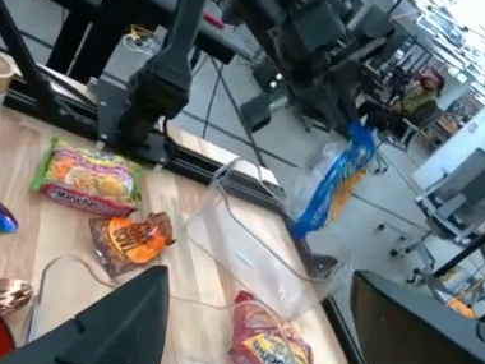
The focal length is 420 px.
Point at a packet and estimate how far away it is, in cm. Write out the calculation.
Position in the image: (88, 179)
Edge pixels: (40, 165), (139, 194)
Apparent size = sqrt((139 - 40)^2 + (194 - 165)^2) = 103 px
Physical size: about 13.5 cm
Distance = focal length * physical size / apparent size = 420 * 13.5 / 103 = 55.0 cm
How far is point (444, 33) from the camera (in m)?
5.111
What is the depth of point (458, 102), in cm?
513.5
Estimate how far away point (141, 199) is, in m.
0.650
